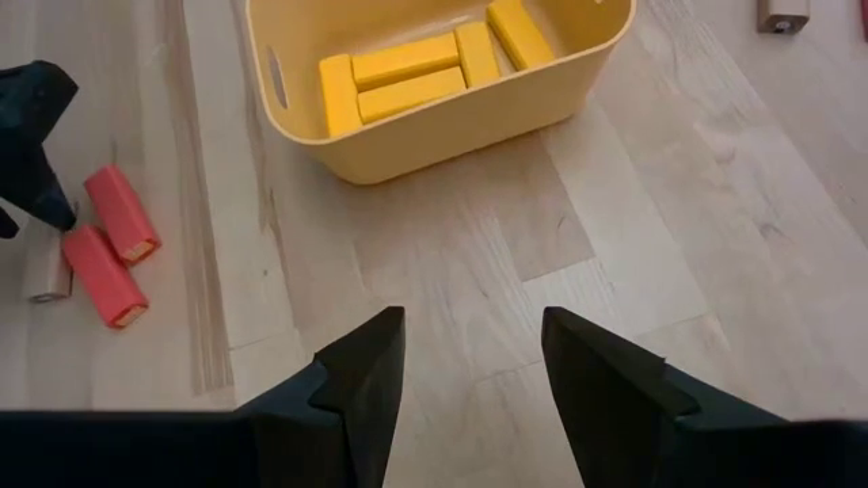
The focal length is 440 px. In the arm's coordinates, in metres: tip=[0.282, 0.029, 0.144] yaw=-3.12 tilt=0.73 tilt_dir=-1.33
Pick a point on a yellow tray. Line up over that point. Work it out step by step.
Yellow tray: pixel (303, 29)
Going straight down, the gripper lands at: (504, 367)
Gap right in the picture ≈ -0.123 m
Gap up in the picture ≈ 0.221 m
Picture right, in the arm's axes = (cos(yaw), sin(yaw)) = (cos(-3.12), sin(-3.12)) = (-1.000, -0.022)
Picture up, in the arm's axes = (-sin(yaw), cos(yaw)) = (0.022, -1.000)
Move = gap right * picture right + gap up * picture up = -0.123 * (-1.000, -0.022) + 0.221 * (0.022, -1.000) = (0.128, -0.218) m
Target = tip + move = (0.282, 0.029) + (0.128, -0.218) = (0.410, -0.189) m
Distance to move = sqrt(0.128^2 + (-0.218)^2) = 0.253 m
Already lined up (within 0.02 m)? 0.253 >= 0.02, so no
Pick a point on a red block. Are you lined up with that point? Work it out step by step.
Red block: pixel (118, 298)
Going straight down, the gripper lands at: (504, 367)
Gap right in the picture ≈ -0.242 m
Gap up in the picture ≈ 0.042 m
Picture right, in the arm's axes = (cos(yaw), sin(yaw)) = (cos(-3.12), sin(-3.12)) = (-1.000, -0.022)
Picture up, in the arm's axes = (-sin(yaw), cos(yaw)) = (0.022, -1.000)
Move = gap right * picture right + gap up * picture up = -0.242 * (-1.000, -0.022) + 0.042 * (0.022, -1.000) = (0.243, -0.037) m
Target = tip + move = (0.282, 0.029) + (0.243, -0.037) = (0.525, -0.008) m
Distance to move = sqrt(0.243^2 + (-0.037)^2) = 0.246 m
Lined up (within 0.02 m)? 0.246 >= 0.02, so no
